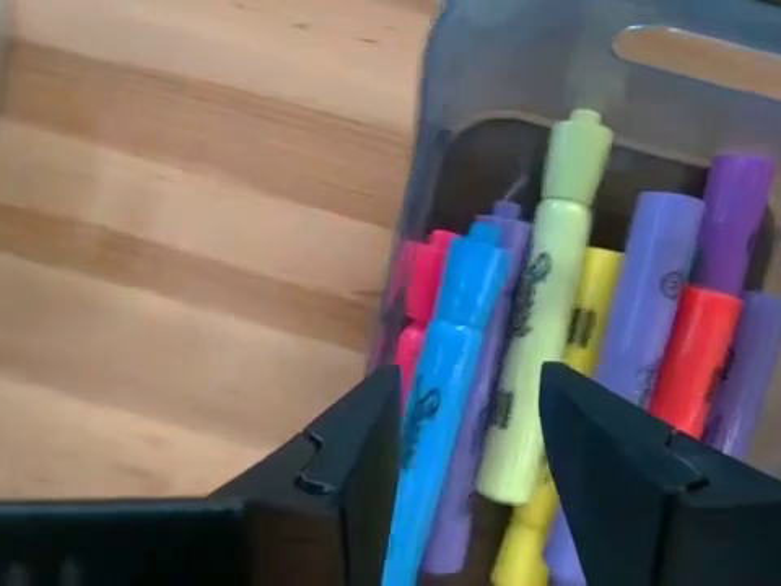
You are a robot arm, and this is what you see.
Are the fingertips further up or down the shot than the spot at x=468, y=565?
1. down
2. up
2.
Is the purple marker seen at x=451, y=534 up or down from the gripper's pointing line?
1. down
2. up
1.
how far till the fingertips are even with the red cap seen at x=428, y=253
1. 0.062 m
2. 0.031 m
1.
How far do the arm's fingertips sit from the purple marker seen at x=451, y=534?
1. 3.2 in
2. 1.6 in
1.
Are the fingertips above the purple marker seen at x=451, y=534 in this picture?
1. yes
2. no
1.
